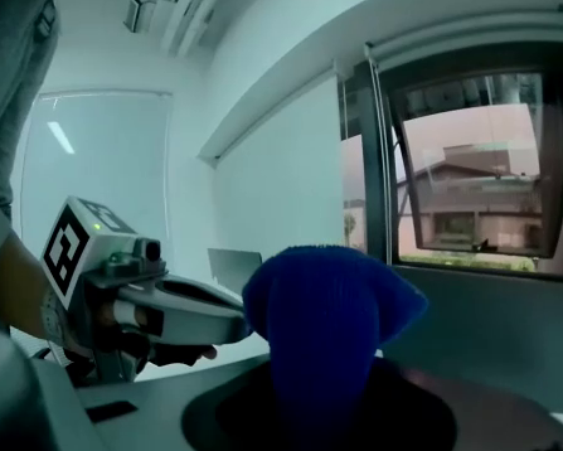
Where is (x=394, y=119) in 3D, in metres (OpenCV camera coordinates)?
(0.449, -0.472, 0.679)

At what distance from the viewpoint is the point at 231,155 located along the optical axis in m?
1.38

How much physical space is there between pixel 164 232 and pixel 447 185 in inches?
73.08

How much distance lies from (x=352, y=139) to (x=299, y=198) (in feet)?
1.02

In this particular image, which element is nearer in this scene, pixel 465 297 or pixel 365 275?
pixel 365 275

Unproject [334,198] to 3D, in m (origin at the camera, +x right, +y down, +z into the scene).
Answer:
(0.182, -0.098, 0.653)

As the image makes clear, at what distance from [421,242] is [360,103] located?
714 mm

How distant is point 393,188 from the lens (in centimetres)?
57.4

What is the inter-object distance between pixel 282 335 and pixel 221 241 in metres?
1.59

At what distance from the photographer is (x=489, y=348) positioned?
142 millimetres

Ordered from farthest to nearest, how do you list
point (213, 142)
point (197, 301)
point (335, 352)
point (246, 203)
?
point (213, 142), point (246, 203), point (197, 301), point (335, 352)

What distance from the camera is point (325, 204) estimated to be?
68.6cm

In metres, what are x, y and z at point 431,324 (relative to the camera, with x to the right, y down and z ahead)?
(0.250, 0.163, 0.229)

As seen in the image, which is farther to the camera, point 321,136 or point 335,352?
point 321,136

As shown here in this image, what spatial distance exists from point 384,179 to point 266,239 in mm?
650

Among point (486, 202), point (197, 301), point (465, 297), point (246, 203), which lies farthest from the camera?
point (246, 203)

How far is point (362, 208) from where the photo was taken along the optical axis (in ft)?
2.15

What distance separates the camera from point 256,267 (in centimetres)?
74.0

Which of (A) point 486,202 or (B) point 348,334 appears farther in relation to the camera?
(A) point 486,202

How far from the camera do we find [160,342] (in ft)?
0.36

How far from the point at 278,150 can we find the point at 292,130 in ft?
0.40

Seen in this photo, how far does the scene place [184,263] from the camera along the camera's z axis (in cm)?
149.7

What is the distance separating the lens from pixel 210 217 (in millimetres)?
1626
